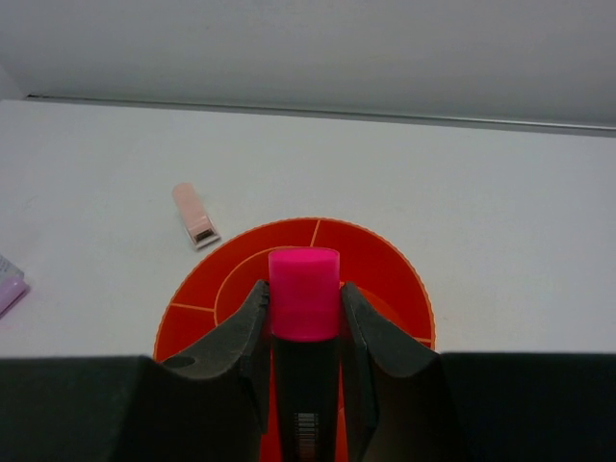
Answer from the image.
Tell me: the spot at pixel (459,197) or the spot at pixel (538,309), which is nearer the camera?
The spot at pixel (538,309)

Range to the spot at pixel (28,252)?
0.417m

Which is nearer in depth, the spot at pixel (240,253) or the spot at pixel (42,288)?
The spot at pixel (240,253)

